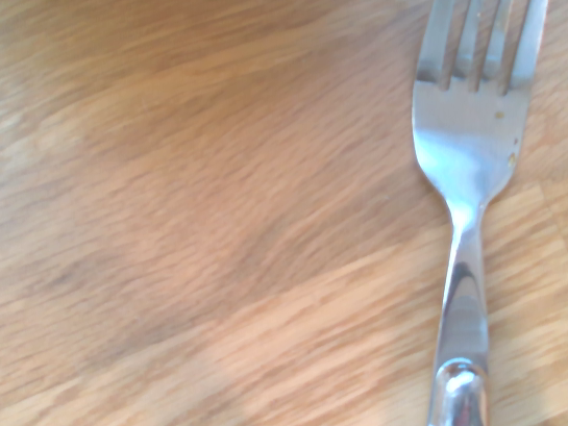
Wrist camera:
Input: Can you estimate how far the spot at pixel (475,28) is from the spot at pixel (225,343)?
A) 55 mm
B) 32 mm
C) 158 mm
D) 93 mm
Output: D) 93 mm
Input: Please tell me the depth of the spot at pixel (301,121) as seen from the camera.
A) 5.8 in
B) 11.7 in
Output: A) 5.8 in
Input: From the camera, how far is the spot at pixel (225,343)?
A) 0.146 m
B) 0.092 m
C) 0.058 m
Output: A) 0.146 m
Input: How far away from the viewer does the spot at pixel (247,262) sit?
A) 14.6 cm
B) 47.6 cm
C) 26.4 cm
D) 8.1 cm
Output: A) 14.6 cm
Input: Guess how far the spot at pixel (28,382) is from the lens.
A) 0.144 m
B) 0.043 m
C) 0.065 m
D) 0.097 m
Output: A) 0.144 m
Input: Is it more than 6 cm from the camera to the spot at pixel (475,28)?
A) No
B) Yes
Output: B) Yes
